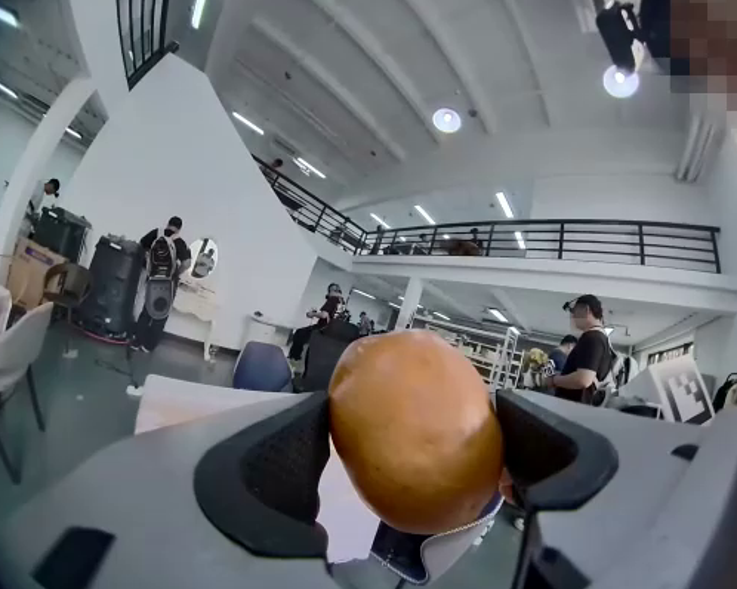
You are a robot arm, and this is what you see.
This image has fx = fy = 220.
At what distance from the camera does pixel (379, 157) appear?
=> 5.87 metres
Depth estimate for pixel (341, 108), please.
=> 4.55 metres
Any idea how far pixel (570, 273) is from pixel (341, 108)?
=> 5.96 metres
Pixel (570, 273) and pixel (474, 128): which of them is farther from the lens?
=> pixel (474, 128)
